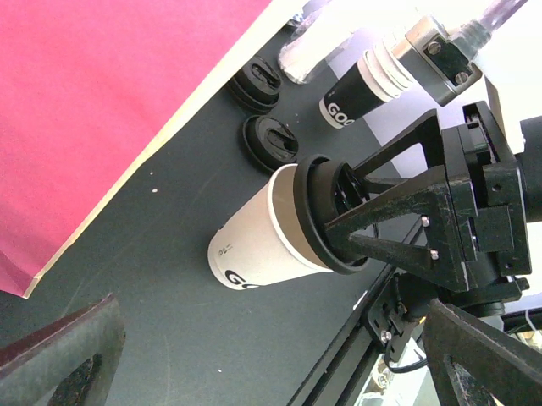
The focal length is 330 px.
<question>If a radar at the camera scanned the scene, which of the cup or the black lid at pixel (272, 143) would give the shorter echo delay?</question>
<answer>The cup</answer>
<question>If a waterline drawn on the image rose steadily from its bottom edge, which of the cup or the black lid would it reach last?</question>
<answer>The black lid</answer>
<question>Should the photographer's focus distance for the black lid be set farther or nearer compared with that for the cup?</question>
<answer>Farther</answer>
